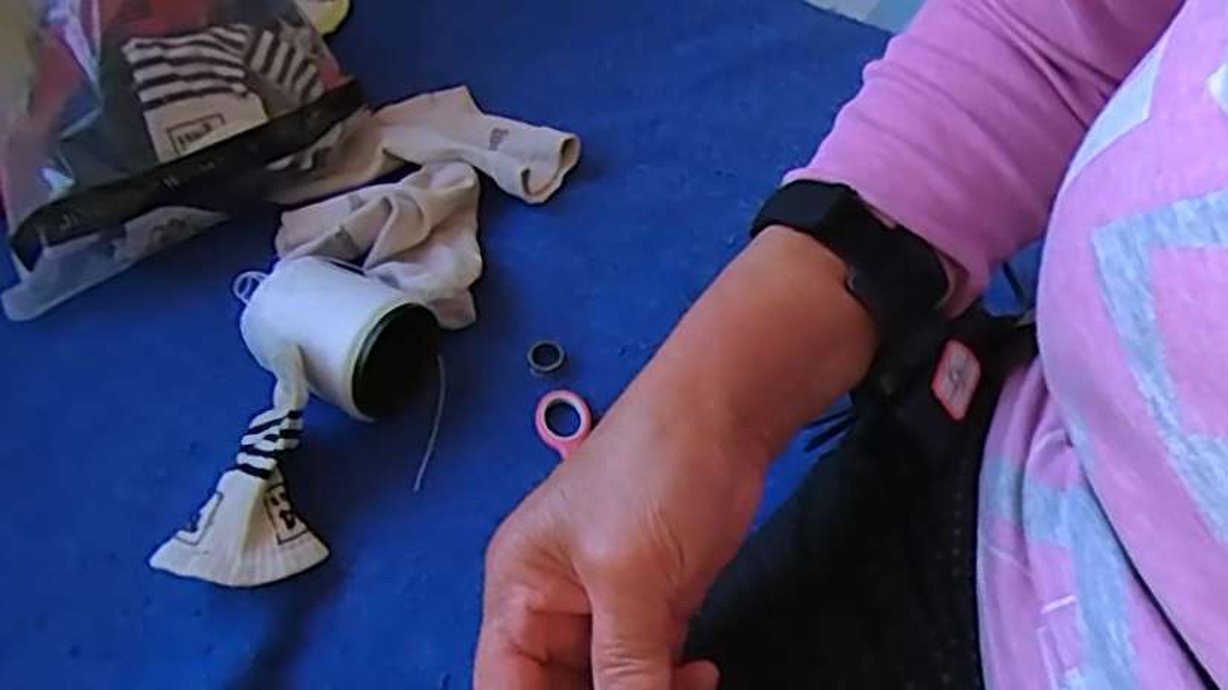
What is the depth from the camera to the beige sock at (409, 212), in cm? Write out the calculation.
Opposite edges: (278, 257), (580, 143)
True size across the view ≈ 20.7 cm
Size in pixels = √((580 - 278)² + (257 - 143)²) = 323 px
Focal length ≈ 900 px
Depth = focal length × true size / size in pixels = 900 × 20.7 / 323 = 57.7 cm
